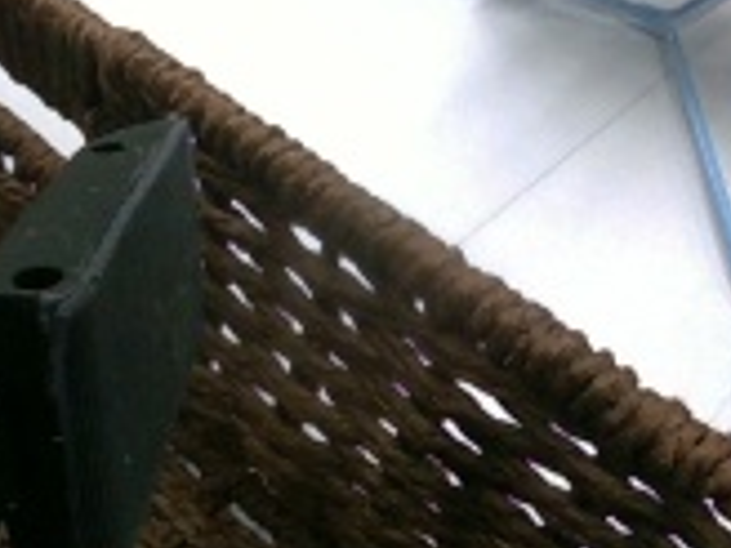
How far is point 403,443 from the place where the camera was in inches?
6.66

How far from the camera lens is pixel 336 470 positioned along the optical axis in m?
0.189

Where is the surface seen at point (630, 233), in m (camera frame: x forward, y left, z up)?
(0.308, -0.086, 0.013)

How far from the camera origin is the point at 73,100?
0.640 feet

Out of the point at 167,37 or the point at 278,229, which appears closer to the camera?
the point at 278,229

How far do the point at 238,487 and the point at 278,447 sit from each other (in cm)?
4.0

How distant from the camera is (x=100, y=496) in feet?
0.275

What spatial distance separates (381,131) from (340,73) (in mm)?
33

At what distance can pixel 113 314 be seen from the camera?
0.085m

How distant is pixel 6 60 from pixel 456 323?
122 millimetres

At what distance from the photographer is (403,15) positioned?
1.240 feet

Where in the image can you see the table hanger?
(670,24)

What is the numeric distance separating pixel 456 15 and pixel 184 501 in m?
0.227

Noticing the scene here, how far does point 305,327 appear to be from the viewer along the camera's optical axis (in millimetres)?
176

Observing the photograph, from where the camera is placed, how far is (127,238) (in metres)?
0.089

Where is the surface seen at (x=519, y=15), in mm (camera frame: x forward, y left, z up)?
(382, -61, 103)

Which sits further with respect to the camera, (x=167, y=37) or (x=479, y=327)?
(x=167, y=37)

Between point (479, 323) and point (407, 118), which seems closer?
point (479, 323)
